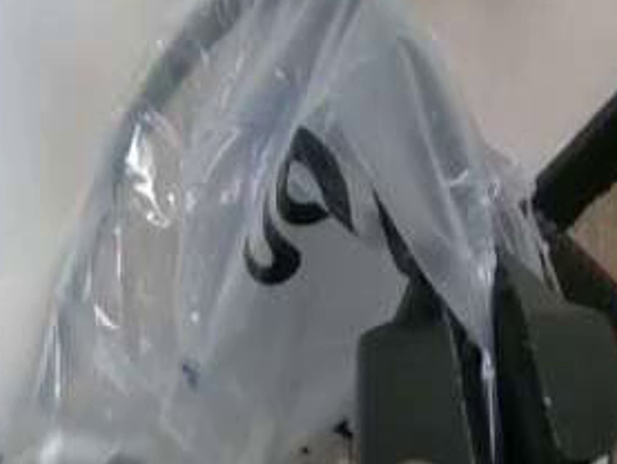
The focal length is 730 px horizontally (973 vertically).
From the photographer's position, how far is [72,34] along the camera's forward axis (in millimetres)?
501

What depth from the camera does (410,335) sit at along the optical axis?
0.371 feet

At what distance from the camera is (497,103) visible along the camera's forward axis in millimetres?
519

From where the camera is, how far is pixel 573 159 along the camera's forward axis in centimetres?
53.7

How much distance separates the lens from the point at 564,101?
1.696 feet

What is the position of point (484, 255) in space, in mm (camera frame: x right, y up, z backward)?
(30, -3, -121)

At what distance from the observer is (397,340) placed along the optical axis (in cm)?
11.3

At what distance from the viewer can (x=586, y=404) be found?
9.2 cm

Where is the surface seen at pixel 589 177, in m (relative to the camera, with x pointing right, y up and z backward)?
(0.217, 0.032, -0.544)

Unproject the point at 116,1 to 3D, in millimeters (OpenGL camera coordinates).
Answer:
(-120, 109, -485)

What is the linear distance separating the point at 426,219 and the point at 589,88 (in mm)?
431

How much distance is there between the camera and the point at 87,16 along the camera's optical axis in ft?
1.617

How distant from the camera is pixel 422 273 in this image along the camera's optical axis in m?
0.125

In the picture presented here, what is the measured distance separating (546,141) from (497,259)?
0.446 metres

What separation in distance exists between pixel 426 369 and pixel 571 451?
25mm

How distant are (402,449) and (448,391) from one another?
12 mm
